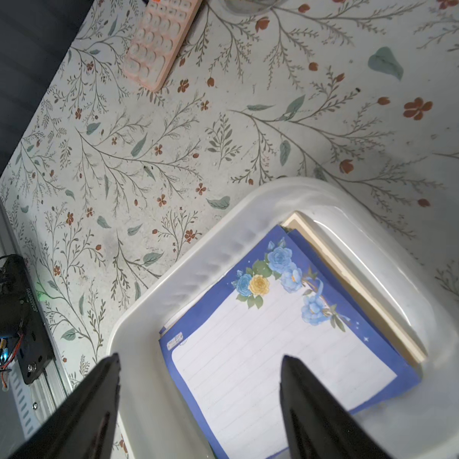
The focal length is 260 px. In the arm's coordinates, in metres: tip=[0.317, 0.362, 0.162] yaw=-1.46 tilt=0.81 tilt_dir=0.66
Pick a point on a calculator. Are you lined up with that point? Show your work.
Calculator: at (164, 26)
Going straight down, the gripper lands at: (283, 322)
Gap right in the image ≈ -0.126 m
Gap up in the image ≈ 0.324 m
Image right, in the arm's axes = (cos(yaw), sin(yaw)) = (cos(-1.46), sin(-1.46)) = (0.111, -0.994)
Image up, in the arm's axes = (-sin(yaw), cos(yaw)) = (0.994, 0.111)
Move = gap right × image right + gap up × image up = -0.126 × (0.111, -0.994) + 0.324 × (0.994, 0.111) = (0.308, 0.161) m
Target = tip + move = (0.317, 0.362) + (0.308, 0.161) = (0.625, 0.523) m
Distance to move = √(0.308² + 0.161²) = 0.348 m
Lined up (within 0.02 m)? 0.348 ≥ 0.02, so no
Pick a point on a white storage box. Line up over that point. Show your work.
White storage box: at (437, 435)
Going straight down, the gripper lands at: (283, 322)
Gap right in the image ≈ 0.086 m
Gap up in the image ≈ -0.046 m
Image right, in the arm's axes = (cos(yaw), sin(yaw)) = (cos(-1.46), sin(-1.46)) = (0.111, -0.994)
Image up, in the arm's axes = (-sin(yaw), cos(yaw)) = (0.994, 0.111)
Move = gap right × image right + gap up × image up = 0.086 × (0.111, -0.994) + (-0.046) × (0.994, 0.111) = (-0.036, -0.091) m
Target = tip + move = (0.317, 0.362) + (-0.036, -0.091) = (0.281, 0.271) m
Distance to move = √((-0.036)² + (-0.091)²) = 0.098 m
Already lined up (within 0.02 m)? 0.098 ≥ 0.02, so no
